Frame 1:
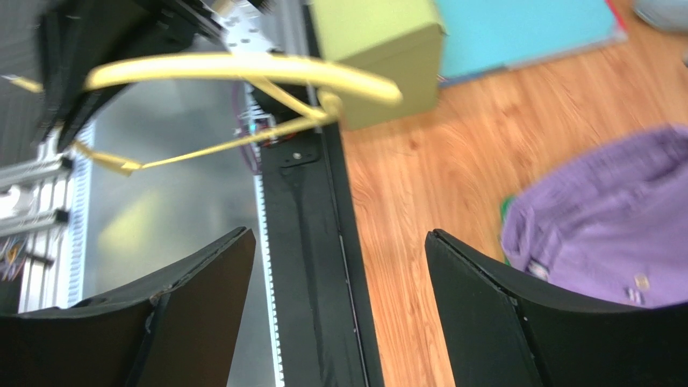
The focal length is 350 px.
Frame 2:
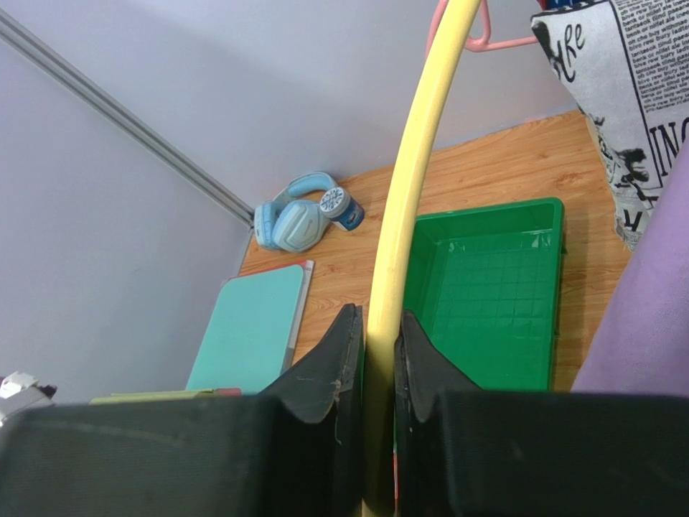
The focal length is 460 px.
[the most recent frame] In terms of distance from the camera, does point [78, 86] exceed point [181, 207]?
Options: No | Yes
No
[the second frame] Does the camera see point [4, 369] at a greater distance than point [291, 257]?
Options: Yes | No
No
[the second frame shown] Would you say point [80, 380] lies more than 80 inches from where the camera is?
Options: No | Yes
No
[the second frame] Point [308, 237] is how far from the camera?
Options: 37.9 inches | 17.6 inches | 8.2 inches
37.9 inches
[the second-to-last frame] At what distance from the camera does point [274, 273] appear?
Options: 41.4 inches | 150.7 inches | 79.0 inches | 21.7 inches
21.7 inches
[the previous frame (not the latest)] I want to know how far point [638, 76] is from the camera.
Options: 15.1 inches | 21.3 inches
21.3 inches
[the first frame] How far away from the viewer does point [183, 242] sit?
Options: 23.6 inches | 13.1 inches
23.6 inches
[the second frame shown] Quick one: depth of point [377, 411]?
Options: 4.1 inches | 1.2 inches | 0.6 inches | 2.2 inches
4.1 inches
